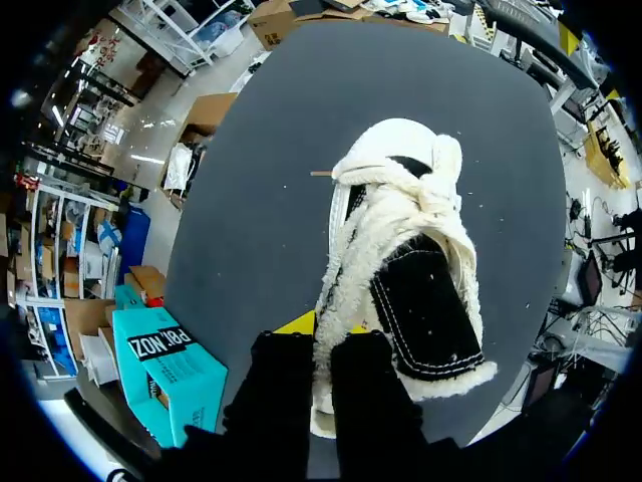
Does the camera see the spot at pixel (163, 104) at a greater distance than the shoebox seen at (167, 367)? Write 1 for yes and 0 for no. 1
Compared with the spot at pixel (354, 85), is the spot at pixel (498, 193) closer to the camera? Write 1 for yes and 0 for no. 1
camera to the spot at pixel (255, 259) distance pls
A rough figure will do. approximately 31 cm
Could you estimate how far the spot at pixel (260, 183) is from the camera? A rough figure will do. approximately 32 cm
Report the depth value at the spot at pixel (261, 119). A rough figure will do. approximately 34 cm
